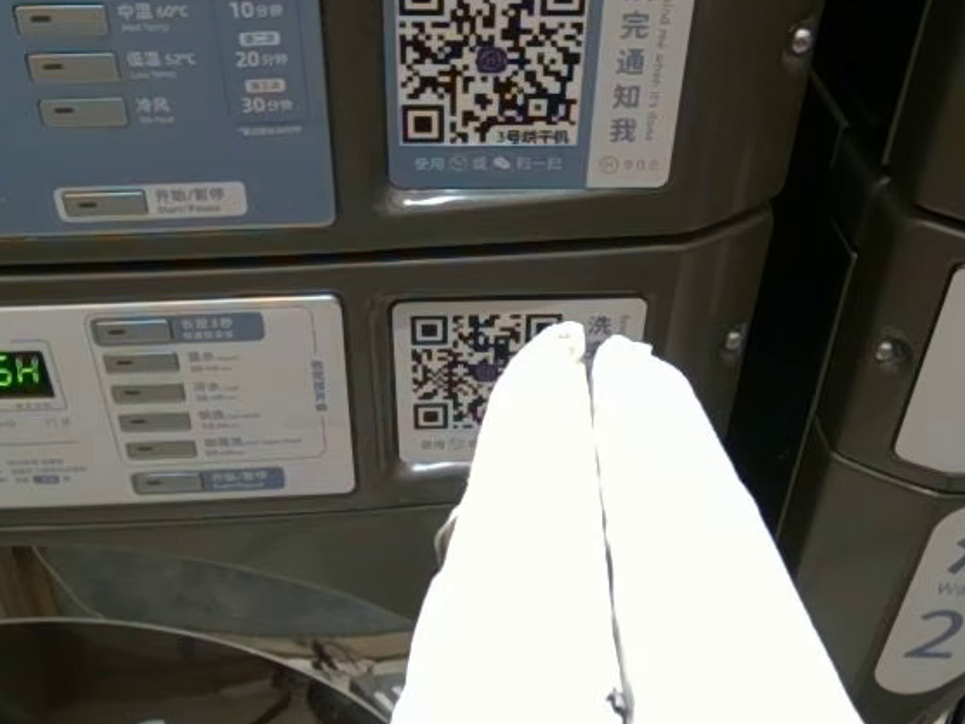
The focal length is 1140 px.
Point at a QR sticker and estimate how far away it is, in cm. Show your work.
Location: (493, 21)
Endpoints: (396, 56), (585, 56)
Span in pixels = 585 - 396 = 189 px
True span ~ 6.2 cm
Distance = focal length * true span / span in pixels = 1140 * 6.2 / 189 = 37.4 cm
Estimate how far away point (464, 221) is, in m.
0.412
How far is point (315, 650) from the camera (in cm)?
58.9
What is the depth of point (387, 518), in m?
0.516
